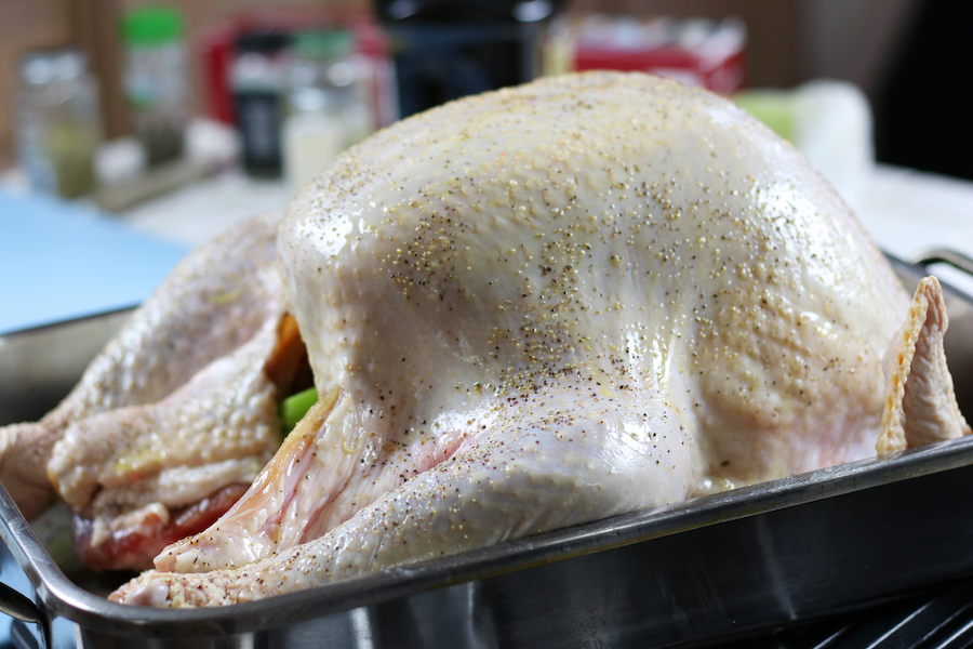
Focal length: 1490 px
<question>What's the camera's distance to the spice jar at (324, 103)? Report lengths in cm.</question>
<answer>About 102 cm</answer>
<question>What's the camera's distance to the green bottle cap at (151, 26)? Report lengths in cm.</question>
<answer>About 106 cm</answer>
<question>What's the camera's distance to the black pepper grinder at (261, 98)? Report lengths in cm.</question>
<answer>About 106 cm</answer>
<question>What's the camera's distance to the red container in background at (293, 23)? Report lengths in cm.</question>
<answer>About 120 cm</answer>
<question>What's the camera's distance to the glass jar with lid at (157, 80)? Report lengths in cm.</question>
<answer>About 107 cm</answer>
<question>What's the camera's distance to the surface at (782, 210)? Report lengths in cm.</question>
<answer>About 65 cm</answer>
